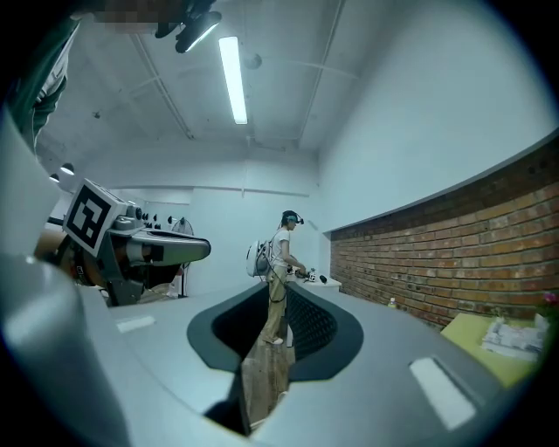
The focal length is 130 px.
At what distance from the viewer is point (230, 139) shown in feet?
8.359

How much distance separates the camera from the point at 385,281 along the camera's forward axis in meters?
0.928

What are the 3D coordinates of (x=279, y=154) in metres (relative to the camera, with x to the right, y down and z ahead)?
(-0.012, -1.312, 2.560)

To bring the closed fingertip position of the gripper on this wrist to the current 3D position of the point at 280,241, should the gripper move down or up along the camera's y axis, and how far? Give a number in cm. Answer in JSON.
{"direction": "down", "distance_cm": 20.1}

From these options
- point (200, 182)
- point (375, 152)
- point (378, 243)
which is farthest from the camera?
point (200, 182)

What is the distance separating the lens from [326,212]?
82.19 inches

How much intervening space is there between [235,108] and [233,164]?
1.109 metres

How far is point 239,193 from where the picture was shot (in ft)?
7.736

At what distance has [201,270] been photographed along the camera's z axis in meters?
1.991

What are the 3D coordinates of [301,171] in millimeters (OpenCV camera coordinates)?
(419, -919, 2517)

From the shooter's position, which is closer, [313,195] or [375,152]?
[375,152]

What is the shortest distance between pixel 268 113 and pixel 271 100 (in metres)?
0.243

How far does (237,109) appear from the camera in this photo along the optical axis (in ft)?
4.844

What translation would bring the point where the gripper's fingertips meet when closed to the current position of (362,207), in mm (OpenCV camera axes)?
(829, -160, 1091)

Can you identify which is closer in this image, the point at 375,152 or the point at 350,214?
the point at 375,152

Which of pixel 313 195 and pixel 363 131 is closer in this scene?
pixel 363 131

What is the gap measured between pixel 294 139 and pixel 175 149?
8.909 ft

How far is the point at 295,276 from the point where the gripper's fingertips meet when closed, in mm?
1666

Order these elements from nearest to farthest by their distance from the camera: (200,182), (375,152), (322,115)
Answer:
(375,152), (322,115), (200,182)

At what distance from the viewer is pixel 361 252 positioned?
1348 millimetres

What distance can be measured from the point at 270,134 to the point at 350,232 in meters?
2.301

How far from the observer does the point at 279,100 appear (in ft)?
5.516

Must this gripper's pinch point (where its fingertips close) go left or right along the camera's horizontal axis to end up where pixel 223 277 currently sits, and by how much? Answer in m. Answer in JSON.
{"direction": "left", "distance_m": 0.956}

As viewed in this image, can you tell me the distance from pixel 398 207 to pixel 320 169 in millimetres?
1873

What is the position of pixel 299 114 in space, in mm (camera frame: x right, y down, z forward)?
(316, -1755, 1907)

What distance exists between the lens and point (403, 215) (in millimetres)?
836

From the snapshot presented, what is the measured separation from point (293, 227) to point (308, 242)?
2.445 feet
